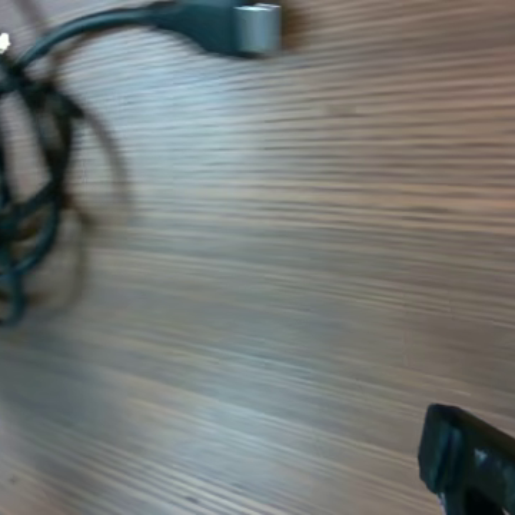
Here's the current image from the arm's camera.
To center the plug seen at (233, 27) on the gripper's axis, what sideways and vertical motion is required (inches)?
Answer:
Move 0.2 inches to the right and 3.0 inches up.
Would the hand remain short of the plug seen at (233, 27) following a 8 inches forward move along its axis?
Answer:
No.
